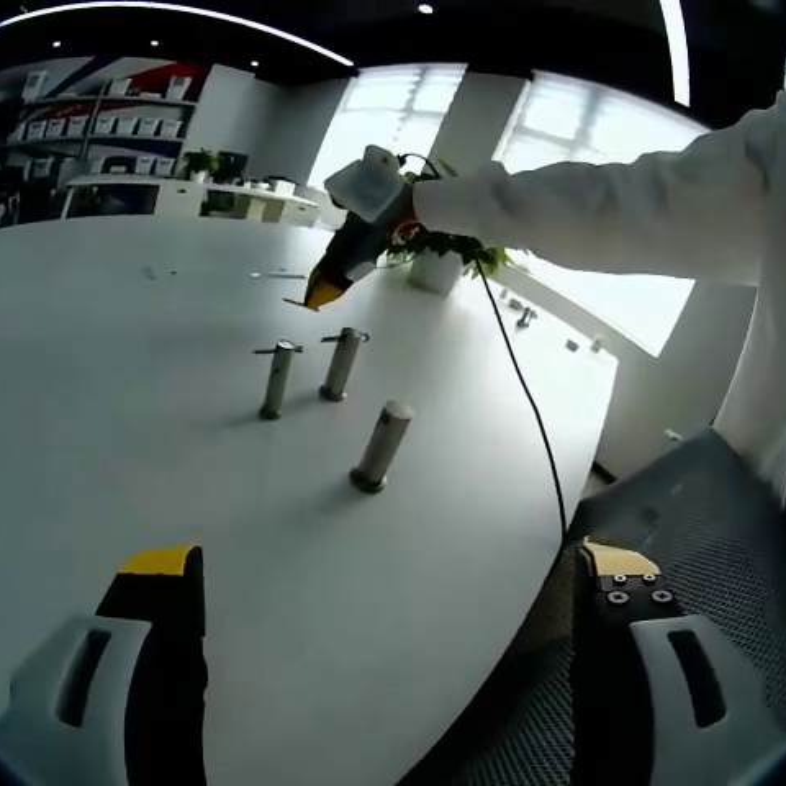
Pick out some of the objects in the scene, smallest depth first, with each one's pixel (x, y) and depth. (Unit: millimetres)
metal pin: [284, 351]; 237 mm
metal cylinder: [369, 475]; 238 mm
metal pin: [349, 339]; 290 mm
potted green plant: [438, 261]; 847 mm
potted green plant: [198, 166]; 2397 mm

